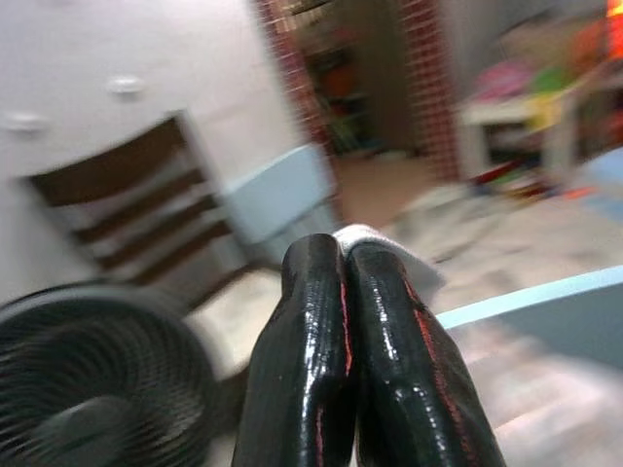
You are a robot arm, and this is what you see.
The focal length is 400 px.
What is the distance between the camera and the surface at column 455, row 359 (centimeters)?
About 6.1 centimeters

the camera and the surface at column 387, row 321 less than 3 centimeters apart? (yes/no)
No

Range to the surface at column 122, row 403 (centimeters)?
About 37.1 centimeters

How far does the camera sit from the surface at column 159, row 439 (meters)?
About 0.389 meters

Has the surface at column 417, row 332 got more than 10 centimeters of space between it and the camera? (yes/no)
No

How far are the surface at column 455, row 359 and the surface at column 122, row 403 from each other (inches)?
About 15.7 inches

